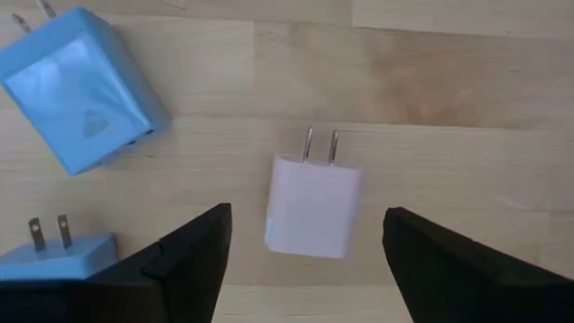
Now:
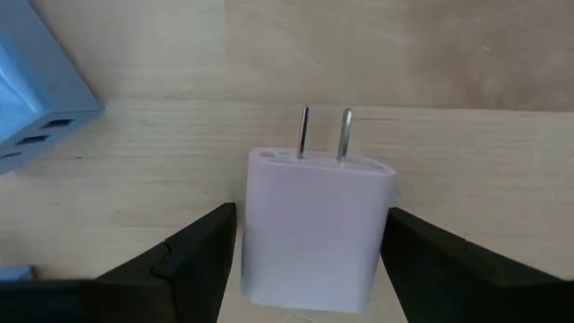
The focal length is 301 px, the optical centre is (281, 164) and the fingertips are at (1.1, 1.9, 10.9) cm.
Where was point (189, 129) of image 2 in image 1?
[228, 136]
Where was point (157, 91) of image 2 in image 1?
[208, 110]
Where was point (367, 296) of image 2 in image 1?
[347, 247]
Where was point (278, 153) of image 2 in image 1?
[292, 156]
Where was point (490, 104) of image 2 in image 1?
[423, 121]
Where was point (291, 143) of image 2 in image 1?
[299, 149]
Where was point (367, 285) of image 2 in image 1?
[347, 241]
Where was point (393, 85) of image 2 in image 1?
[361, 109]
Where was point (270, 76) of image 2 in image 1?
[282, 101]
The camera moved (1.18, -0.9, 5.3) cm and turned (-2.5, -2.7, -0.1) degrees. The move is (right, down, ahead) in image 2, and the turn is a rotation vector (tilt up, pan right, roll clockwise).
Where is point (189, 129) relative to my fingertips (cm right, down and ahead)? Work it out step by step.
Same point in image 1: (228, 136)
Lens distortion: small
Without the rotation = (228, 136) rotated by (2.5, 2.7, 0.1) degrees = (242, 123)
Disparity in x = 242 - 189 = 53 px
Pixels from centre = 242 - 281 = -39 px
Depth = (focal length * move right - pixels from centre * move ahead) / disparity = (301 * 1.18 - (-39) * 5.3) / 53 = (355.18 - (-206.7)) / 53 = 561.88 / 53 = 10.6 cm
Right of the camera = (x - centre x) * depth / focal length = (189 - 281) * 10.6 / 301 = -3.2 cm
Down from the camera = (y - centre y) * depth / focal length = (129 - 164) * 10.6 / 301 = -1.2 cm
From the fingertips = (right, down, depth) - fingertips = (-3.2, -1.2, 10.6) - (1.1, 1.9, 10.9) = (-4.3, -3.1, -0.3) cm
Would the fingertips close on that exact spot? no
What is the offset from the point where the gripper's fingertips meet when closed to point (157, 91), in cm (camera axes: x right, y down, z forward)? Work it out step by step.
Same point in image 1: (208, 110)
Lens distortion: small
Without the rotation = (208, 110) rotated by (2.5, 2.7, 0.1) degrees = (222, 97)
Disparity in x = 222 - 157 = 65 px
Pixels from centre = 222 - 281 = -59 px
Depth = (focal length * move right - pixels from centre * move ahead) / disparity = (301 * 1.18 - (-59) * 5.3) / 65 = (355.18 - (-312.7)) / 65 = 667.88 / 65 = 10.3 cm
Right of the camera = (x - centre x) * depth / focal length = (157 - 281) * 10.3 / 301 = -4.2 cm
Down from the camera = (y - centre y) * depth / focal length = (91 - 164) * 10.3 / 301 = -2.5 cm
From the fingertips = (right, down, depth) - fingertips = (-4.2, -2.5, 10.3) - (1.1, 1.9, 10.9) = (-5.3, -4.4, -0.6) cm
Would the fingertips close on that exact spot? no
